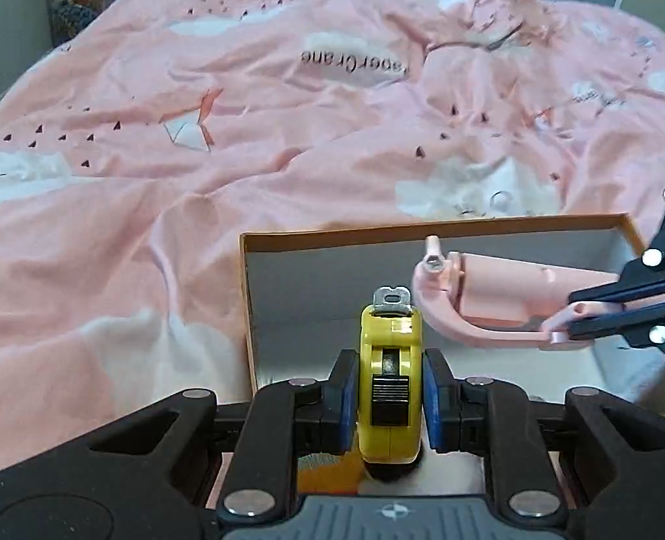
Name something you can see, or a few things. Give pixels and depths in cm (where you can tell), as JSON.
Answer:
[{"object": "yellow tape measure", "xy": [390, 384], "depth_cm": 13.9}, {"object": "orange box", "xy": [561, 224], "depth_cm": 33.4}, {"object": "pink bed", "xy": [144, 176]}]

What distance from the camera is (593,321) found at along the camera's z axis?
184 mm

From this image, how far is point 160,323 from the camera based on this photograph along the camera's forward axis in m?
0.33

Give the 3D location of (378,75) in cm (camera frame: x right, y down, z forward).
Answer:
(6.3, -28.7, 67.5)

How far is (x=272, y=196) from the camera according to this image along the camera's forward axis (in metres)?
0.45

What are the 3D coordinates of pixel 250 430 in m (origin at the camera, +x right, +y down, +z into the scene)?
(-0.016, 0.030, 0.087)

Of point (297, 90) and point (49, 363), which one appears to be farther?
point (297, 90)

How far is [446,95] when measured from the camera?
24.88 inches

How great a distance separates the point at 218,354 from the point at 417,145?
1.005ft

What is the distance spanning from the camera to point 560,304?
207mm

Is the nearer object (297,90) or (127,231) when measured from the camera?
(127,231)

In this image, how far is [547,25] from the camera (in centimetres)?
98.0

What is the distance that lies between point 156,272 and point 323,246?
0.14m

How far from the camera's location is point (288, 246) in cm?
30.6

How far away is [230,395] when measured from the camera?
31.5cm

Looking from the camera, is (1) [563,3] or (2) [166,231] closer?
(2) [166,231]

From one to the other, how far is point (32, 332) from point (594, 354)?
43.7 centimetres

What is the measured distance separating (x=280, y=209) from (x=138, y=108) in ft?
0.92
